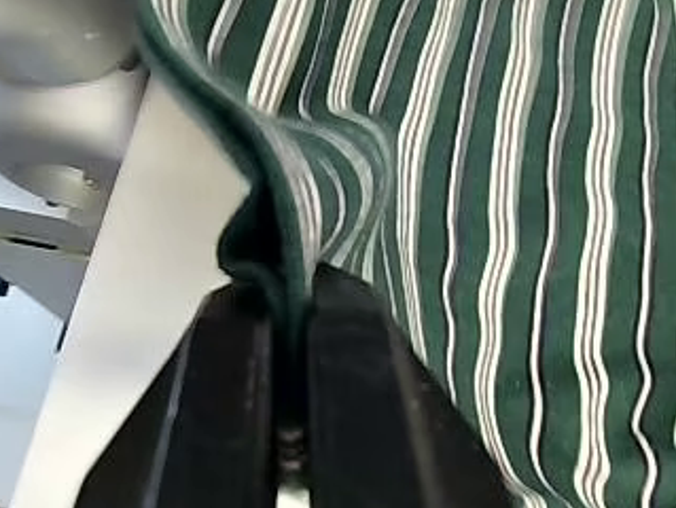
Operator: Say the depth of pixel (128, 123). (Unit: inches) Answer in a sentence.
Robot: Measured from the camera, pixel (128, 123) is 9.0 inches away.
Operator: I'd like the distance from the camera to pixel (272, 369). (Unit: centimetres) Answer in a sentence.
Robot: Pixel (272, 369) is at a depth of 7.1 centimetres.
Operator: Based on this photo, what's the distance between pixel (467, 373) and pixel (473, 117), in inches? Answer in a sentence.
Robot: Going straight from pixel (467, 373) to pixel (473, 117) covers 3.7 inches.
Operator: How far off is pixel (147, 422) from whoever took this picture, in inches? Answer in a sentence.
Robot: Along the camera's viewing axis, pixel (147, 422) is 2.6 inches out.
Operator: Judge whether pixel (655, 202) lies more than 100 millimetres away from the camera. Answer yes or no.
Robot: Yes
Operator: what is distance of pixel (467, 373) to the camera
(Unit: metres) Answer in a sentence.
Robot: Relative to the camera, pixel (467, 373) sits at a depth of 0.208 metres.
